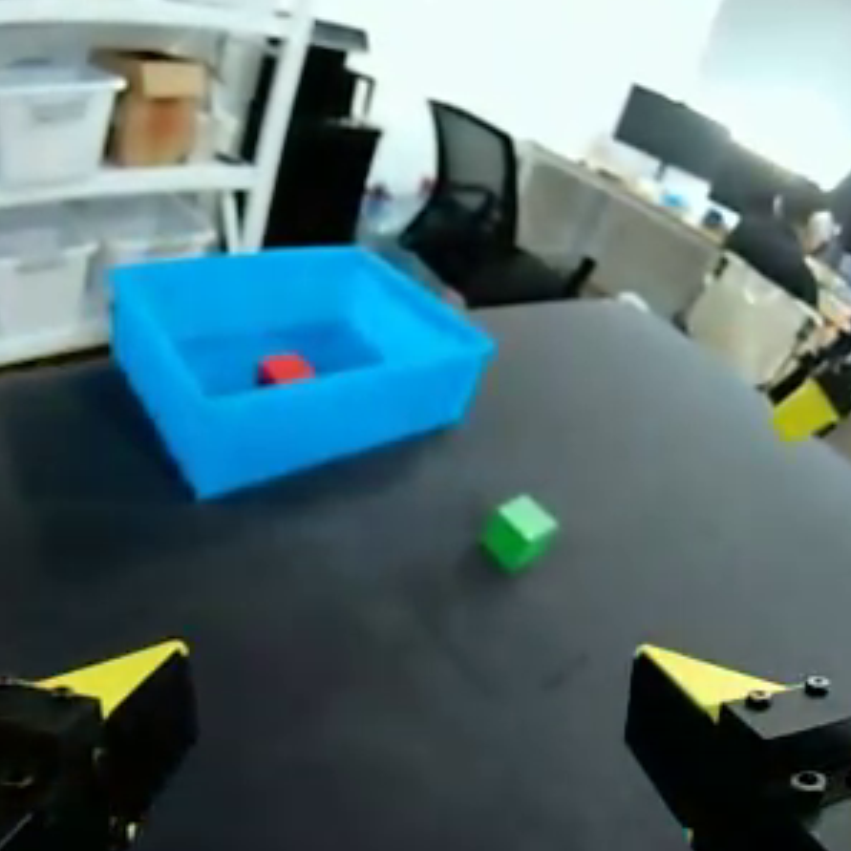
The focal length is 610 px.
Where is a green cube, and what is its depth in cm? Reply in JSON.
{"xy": [520, 531], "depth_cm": 34.8}
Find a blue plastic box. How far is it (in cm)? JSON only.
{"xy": [196, 316], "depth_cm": 43.1}
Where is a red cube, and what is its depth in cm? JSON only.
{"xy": [273, 368], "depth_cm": 39.8}
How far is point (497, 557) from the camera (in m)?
0.364
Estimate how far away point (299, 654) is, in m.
0.273
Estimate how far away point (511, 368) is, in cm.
57.5
